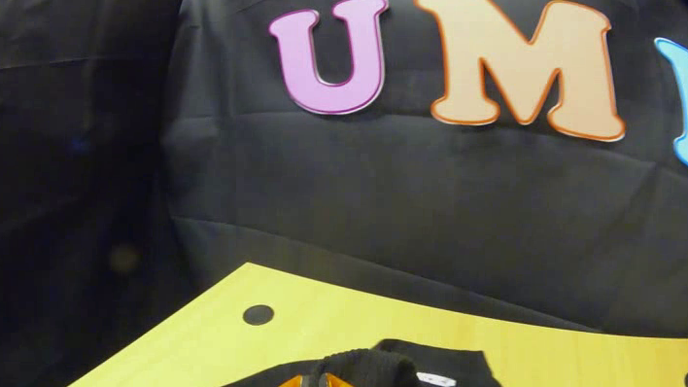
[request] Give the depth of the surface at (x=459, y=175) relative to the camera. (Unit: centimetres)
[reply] ~55.7 centimetres
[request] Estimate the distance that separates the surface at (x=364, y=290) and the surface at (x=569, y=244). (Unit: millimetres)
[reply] ~451 millimetres
